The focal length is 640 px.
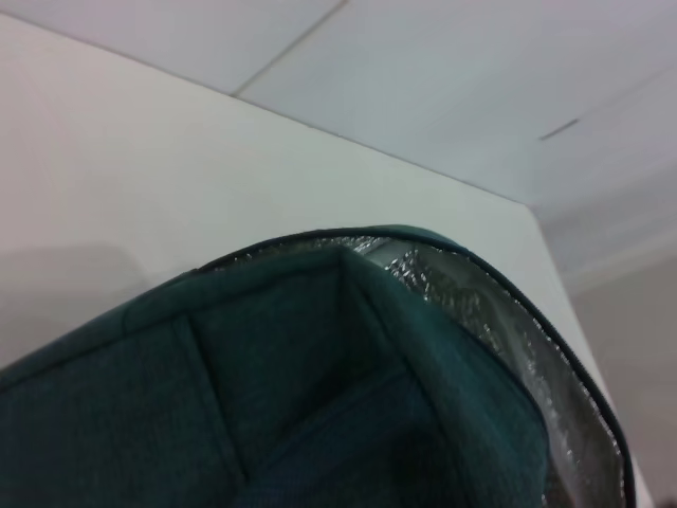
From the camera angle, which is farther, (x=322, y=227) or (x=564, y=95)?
(x=564, y=95)

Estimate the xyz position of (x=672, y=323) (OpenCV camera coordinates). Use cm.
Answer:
(75.8, 14.8, 145.0)

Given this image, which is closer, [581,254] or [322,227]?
[322,227]

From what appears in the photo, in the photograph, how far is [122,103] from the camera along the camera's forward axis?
39.4 centimetres

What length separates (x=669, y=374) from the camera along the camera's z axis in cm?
145.2

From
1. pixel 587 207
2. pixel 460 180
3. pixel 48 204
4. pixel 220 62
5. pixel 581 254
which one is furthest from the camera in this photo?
pixel 581 254

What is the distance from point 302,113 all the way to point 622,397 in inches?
49.94

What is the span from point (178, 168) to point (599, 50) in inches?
15.13

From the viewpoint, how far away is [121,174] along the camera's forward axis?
36.9cm

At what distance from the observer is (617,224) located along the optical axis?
1.108 meters

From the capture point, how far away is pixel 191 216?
1.306ft

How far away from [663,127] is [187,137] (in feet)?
1.963

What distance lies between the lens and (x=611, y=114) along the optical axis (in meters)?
0.697

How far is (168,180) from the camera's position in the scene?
1.298 feet

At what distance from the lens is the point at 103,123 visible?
37.6cm

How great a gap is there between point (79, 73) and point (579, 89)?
457 millimetres

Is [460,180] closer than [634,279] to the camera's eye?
Yes

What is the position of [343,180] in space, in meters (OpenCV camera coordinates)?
(0.010, -0.067, 0.560)

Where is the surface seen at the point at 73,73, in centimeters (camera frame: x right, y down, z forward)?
(-14.8, -10.6, 37.4)

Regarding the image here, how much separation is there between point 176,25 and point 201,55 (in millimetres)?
34

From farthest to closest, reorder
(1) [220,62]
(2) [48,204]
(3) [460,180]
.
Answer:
(3) [460,180], (1) [220,62], (2) [48,204]

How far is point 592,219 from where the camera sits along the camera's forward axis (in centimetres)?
104.7

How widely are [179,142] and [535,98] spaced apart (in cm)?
36.3
